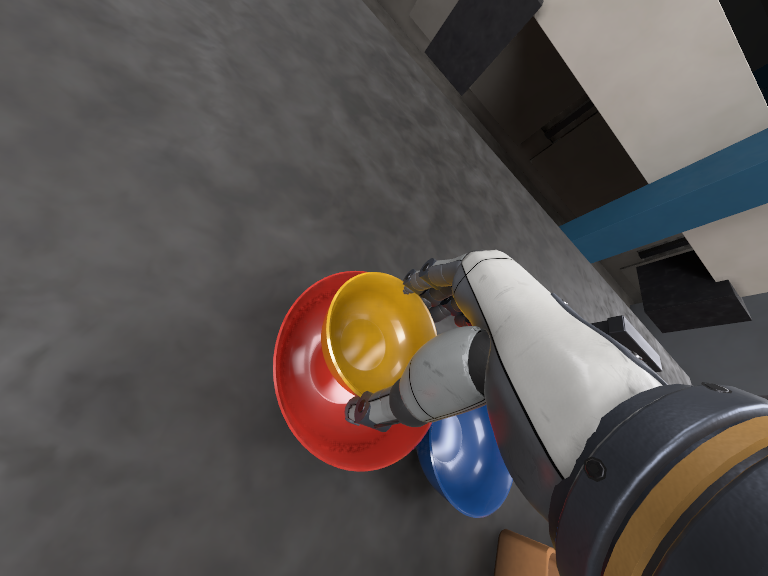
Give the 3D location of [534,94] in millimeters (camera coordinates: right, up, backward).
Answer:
(1315, 1691, -2410)

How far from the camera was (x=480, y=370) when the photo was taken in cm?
9.1

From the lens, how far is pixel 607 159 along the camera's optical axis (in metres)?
2.555

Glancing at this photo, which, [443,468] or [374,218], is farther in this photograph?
[374,218]

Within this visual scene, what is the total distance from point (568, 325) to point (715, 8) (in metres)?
1.743

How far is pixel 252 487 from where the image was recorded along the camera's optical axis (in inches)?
7.86

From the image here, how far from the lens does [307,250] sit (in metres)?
0.285

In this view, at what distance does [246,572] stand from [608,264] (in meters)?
4.266

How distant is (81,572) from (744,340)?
415.5 centimetres

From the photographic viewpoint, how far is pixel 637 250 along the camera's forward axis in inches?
120.63

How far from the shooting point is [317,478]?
0.735ft

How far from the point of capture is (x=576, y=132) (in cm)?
249.4

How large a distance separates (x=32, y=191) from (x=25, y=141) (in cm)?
4.0

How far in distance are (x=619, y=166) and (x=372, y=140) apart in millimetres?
3218

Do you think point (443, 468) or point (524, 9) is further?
point (524, 9)

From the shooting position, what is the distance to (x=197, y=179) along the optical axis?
0.247 metres

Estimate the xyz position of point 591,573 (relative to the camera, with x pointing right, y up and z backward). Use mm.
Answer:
(37, -51, -49)

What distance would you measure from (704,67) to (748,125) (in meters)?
0.329

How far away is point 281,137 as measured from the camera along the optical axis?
312mm

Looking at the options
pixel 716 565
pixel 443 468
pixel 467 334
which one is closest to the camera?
pixel 716 565

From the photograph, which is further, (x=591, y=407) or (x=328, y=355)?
(x=328, y=355)

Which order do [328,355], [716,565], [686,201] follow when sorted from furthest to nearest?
[686,201] → [328,355] → [716,565]

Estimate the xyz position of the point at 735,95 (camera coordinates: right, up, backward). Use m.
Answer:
(1.403, 0.768, -1.101)
